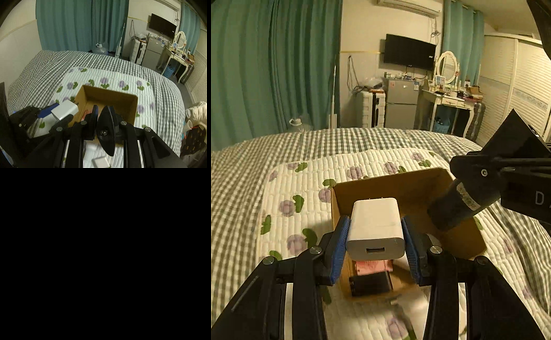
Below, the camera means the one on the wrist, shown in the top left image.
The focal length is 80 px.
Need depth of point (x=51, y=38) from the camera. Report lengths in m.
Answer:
0.85 m
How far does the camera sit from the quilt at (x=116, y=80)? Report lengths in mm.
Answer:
461 mm
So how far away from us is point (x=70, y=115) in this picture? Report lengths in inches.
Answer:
6 in
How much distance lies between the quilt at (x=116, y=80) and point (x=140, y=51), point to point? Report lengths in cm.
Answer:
150 cm
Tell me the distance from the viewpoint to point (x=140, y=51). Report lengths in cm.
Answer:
151 cm
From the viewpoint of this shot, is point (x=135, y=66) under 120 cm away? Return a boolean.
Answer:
True
